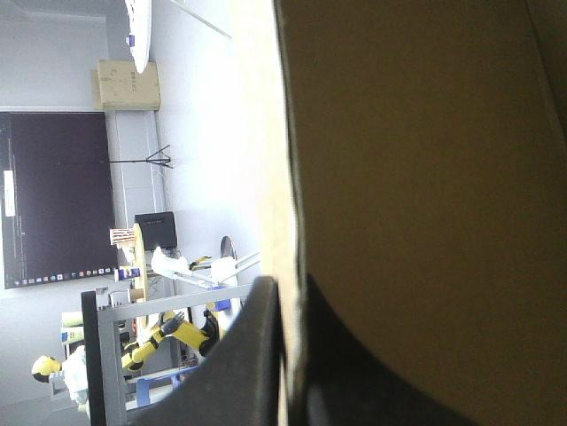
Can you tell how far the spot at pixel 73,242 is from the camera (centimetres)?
about 492.9 centimetres
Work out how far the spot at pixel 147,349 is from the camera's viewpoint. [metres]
about 2.982 metres
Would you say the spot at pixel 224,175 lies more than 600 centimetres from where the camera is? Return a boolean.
false
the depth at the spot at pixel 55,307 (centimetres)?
about 481.6 centimetres
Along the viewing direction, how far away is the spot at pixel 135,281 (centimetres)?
about 315.0 centimetres
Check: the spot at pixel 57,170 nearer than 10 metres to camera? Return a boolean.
true
